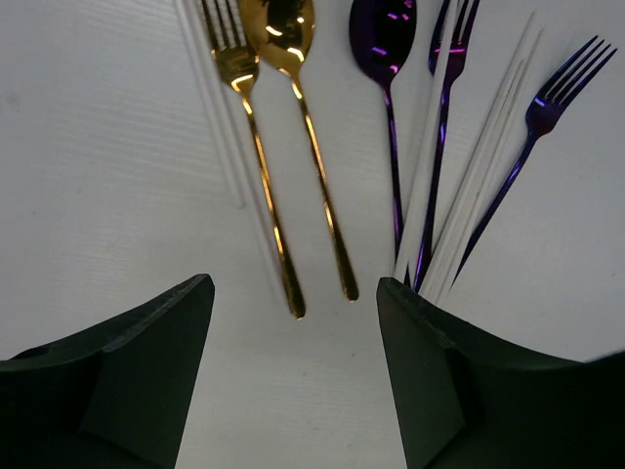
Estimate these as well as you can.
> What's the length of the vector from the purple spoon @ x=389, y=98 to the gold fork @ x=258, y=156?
about 8.8 cm
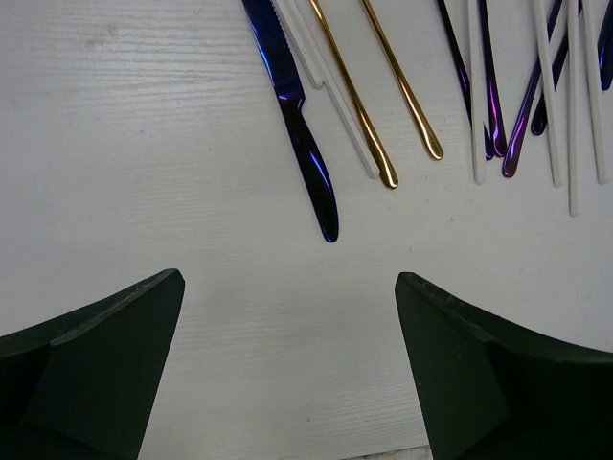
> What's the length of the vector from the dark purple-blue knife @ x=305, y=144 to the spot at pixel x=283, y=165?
about 2.1 cm
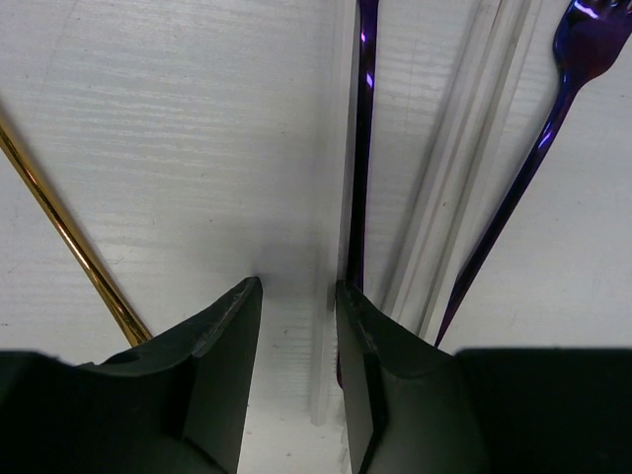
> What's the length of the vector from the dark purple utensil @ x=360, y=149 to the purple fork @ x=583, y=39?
about 7.7 cm
